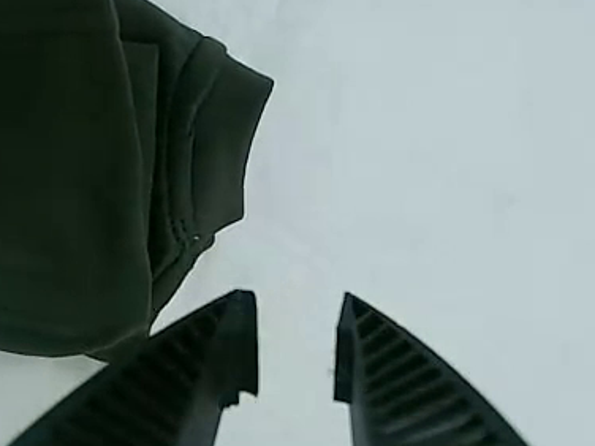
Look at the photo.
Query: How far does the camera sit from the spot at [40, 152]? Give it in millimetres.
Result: From the viewpoint of this photo, the spot at [40, 152] is 195 millimetres away.
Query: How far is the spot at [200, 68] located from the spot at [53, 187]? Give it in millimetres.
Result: In the real scene, the spot at [200, 68] and the spot at [53, 187] are separated by 55 millimetres, point to point.
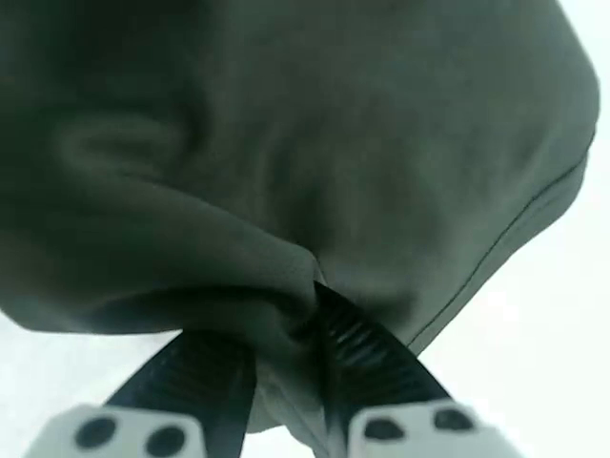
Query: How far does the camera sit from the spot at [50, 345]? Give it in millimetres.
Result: From the viewpoint of this photo, the spot at [50, 345] is 131 millimetres away.
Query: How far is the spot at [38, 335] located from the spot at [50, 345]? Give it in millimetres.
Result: In the real scene, the spot at [38, 335] and the spot at [50, 345] are separated by 5 millimetres, point to point.
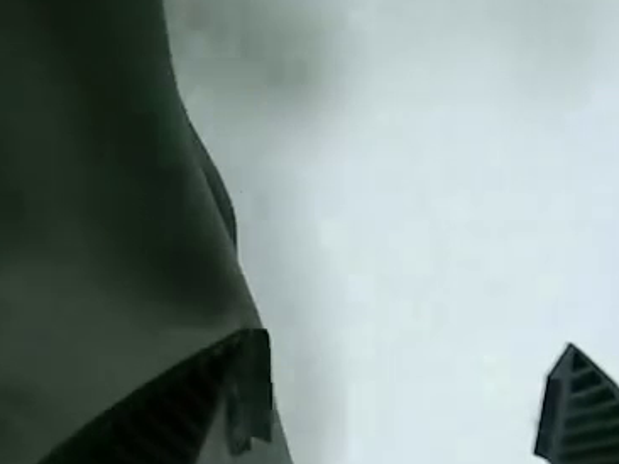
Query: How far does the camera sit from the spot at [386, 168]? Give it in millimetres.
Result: From the viewpoint of this photo, the spot at [386, 168] is 163 millimetres away.
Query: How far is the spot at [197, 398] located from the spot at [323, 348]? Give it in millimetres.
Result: In the real scene, the spot at [197, 398] and the spot at [323, 348] are separated by 69 millimetres, point to point.
